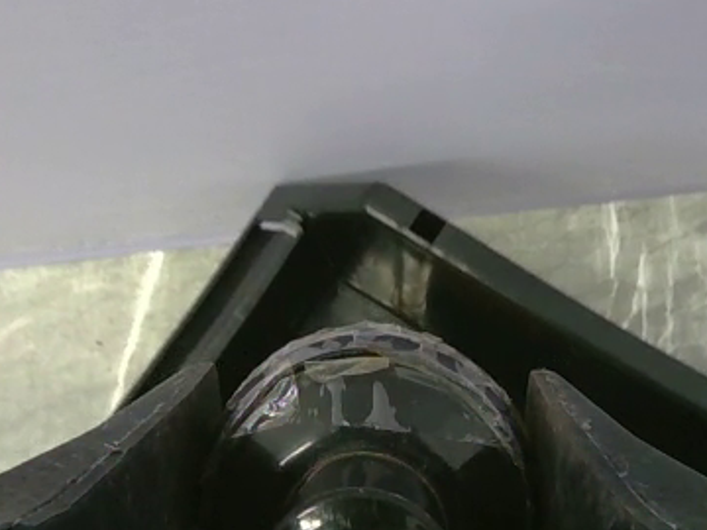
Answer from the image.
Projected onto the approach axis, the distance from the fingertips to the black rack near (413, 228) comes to 5.1 centimeters.
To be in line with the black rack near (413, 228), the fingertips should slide 0.9 centimeters right.
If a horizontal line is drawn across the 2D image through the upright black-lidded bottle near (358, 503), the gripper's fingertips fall above it.
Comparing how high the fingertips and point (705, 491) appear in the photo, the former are higher.
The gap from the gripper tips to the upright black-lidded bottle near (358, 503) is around 5.1 centimeters.
